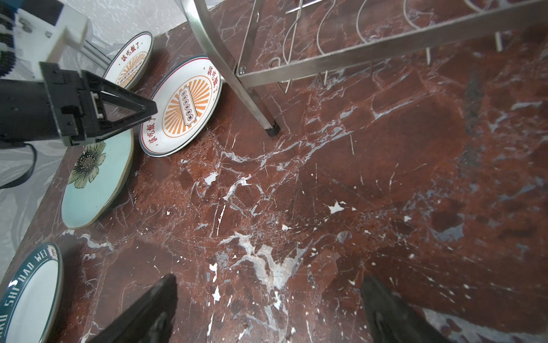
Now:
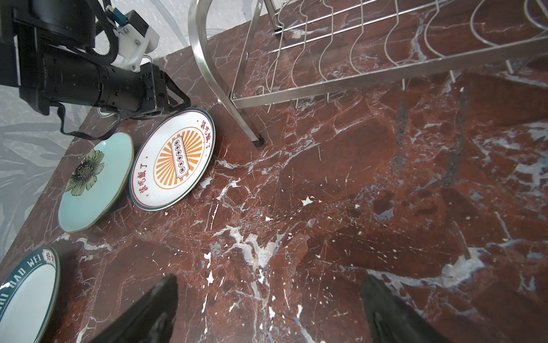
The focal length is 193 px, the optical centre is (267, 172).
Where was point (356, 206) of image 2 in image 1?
[406, 218]
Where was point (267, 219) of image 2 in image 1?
[284, 227]
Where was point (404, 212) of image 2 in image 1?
[481, 232]
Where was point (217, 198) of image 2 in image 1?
[224, 198]
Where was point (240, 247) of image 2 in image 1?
[251, 260]
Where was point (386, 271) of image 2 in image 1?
[453, 316]
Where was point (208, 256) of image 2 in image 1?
[214, 268]
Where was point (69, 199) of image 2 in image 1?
[73, 192]
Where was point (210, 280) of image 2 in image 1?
[216, 297]
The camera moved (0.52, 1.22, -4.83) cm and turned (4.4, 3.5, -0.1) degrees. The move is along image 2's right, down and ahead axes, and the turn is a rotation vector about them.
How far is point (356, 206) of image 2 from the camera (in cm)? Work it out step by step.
Same point in image 1: (406, 218)
Lens distortion: small
Corrected for the turn = (406, 218) rotated by (-4.4, -3.5, 0.1) degrees = (391, 232)
Disparity in x = 391 − 356 = 35 px
Pixels from centre = 391 − 267 = 124 px
Depth = (focal length × move right − pixels from centre × move ahead) / disparity = (193 × 0.52 − 124 × (-4.83)) / 35 = (100.36 − (-598.92)) / 35 = 699.28 / 35 = 20.0 cm
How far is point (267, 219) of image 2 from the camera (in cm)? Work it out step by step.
Same point in image 1: (284, 227)
Lens distortion: small
Corrected for the turn = (284, 227) rotated by (-4.4, -3.5, 0.1) degrees = (272, 243)
Disparity in y = 243 − 219 = 24 px
Pixels from centre = 243 − 172 = 71 px
Depth = (focal length × move down − pixels from centre × move ahead) / disparity = (193 × 1.22 − 71 × (-4.83)) / 24 = (235.46 − (-342.93)) / 24 = 578.39 / 24 = 24.1 cm
